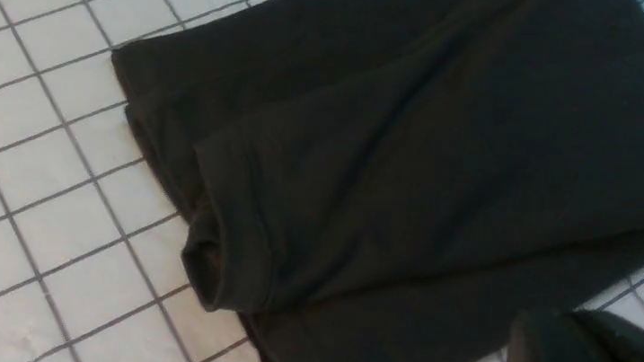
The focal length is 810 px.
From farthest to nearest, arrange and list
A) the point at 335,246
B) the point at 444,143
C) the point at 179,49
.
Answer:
the point at 179,49 → the point at 444,143 → the point at 335,246

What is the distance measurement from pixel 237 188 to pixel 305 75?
0.366ft

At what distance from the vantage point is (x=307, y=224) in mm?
409

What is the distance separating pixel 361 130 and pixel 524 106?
0.316 feet

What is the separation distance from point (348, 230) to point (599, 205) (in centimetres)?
14.0

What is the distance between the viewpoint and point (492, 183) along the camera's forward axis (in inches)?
17.06

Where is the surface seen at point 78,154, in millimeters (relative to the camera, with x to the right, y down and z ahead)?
(-135, -15, 442)

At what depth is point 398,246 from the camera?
404 millimetres

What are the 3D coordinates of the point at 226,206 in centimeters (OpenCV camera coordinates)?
(-4.7, 1.3, 39.9)

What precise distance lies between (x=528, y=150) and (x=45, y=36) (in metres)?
0.288

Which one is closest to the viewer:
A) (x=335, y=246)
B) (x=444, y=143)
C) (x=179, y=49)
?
(x=335, y=246)

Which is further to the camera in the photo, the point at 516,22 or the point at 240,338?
the point at 516,22

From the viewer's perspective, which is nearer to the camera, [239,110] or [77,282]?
[77,282]

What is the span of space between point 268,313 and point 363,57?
186mm

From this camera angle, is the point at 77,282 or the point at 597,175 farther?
the point at 597,175

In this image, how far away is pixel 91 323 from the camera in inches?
15.61

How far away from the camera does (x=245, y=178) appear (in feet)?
1.357

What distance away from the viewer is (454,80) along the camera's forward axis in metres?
0.466

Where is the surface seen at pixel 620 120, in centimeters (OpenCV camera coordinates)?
(16.9, -3.5, 47.7)

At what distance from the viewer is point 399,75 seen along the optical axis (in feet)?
1.506

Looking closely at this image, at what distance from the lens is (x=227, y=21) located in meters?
0.505

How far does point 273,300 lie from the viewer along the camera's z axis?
37.8 centimetres

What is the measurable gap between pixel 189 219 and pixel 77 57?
0.422 ft
